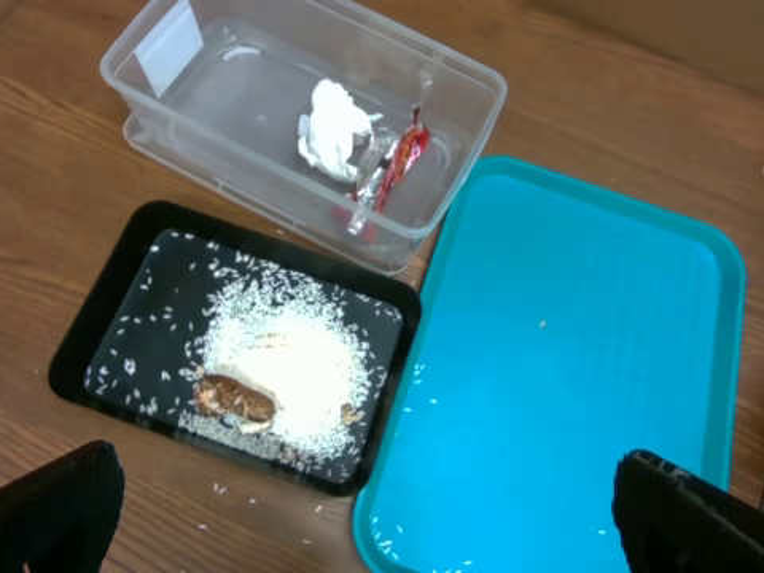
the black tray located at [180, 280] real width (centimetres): 19.3
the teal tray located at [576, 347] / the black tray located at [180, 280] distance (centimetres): 37.2
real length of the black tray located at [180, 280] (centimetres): 27.8
